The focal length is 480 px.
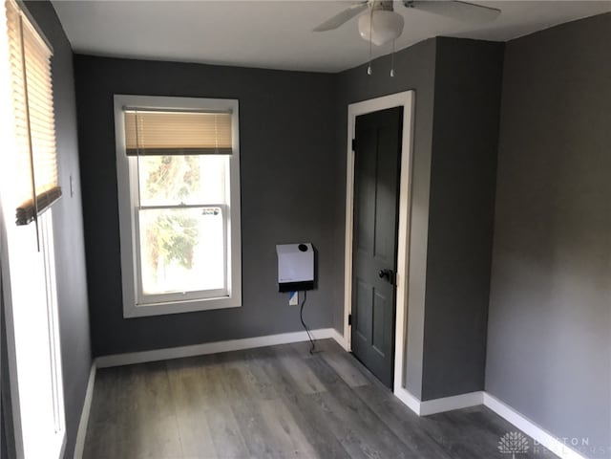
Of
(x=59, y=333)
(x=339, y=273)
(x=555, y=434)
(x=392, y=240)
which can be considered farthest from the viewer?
(x=339, y=273)

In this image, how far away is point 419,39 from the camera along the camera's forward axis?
9.39 feet

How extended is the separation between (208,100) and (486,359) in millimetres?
2751

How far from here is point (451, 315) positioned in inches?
120

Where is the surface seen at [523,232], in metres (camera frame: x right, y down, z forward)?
(1.30, 0.02, 2.85)

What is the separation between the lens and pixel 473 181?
9.75ft

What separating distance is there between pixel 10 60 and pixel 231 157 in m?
2.43

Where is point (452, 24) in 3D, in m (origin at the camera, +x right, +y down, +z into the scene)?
(0.79, -1.09, 2.55)

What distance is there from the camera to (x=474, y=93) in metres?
2.90

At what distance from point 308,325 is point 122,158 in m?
2.11

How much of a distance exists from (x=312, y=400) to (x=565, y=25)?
8.93ft

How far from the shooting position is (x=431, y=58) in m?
2.82

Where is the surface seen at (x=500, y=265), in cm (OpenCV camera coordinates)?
(124, 23, 303)

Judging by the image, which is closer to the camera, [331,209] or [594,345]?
[594,345]

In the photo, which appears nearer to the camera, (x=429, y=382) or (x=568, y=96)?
(x=568, y=96)

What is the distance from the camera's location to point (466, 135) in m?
2.91

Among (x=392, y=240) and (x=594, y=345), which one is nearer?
(x=594, y=345)

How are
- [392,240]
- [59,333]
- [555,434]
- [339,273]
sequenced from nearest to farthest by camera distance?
[59,333]
[555,434]
[392,240]
[339,273]

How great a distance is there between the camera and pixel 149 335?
382cm

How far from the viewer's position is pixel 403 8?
2.28m

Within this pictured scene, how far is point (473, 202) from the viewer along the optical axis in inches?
118

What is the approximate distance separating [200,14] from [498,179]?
1998 millimetres

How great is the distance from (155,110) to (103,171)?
59cm
